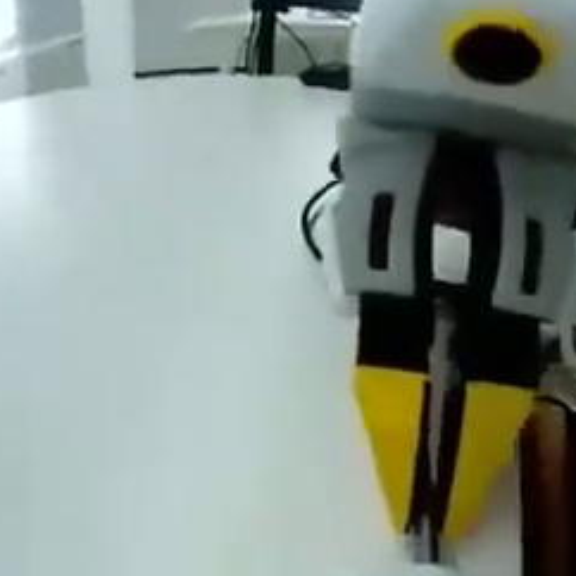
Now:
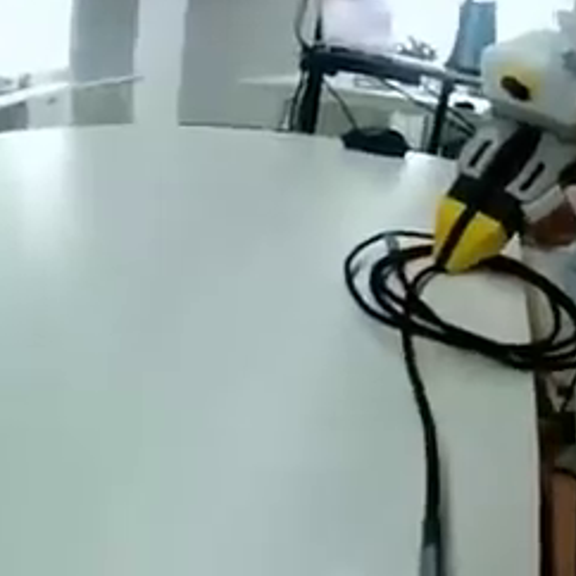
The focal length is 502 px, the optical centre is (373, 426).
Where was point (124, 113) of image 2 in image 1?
[79, 75]
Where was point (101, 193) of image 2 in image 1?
[58, 170]
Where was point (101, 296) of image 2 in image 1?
[68, 285]
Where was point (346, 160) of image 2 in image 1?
[306, 99]
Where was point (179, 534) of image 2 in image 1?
[174, 529]
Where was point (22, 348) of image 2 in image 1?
out of view
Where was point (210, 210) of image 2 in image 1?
[170, 174]
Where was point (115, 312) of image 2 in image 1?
[84, 301]
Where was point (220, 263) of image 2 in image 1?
[184, 231]
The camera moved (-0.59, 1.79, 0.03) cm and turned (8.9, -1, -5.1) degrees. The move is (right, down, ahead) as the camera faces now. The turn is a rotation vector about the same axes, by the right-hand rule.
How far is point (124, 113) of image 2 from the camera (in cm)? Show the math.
Match in image 1: (79, 75)
Lens distortion: too large to triangulate
Depth by eye ≈ 310.7 cm
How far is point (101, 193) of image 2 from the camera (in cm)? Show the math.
Match in image 1: (58, 170)
Lens distortion: too large to triangulate
Depth by eye ≈ 39.3 cm
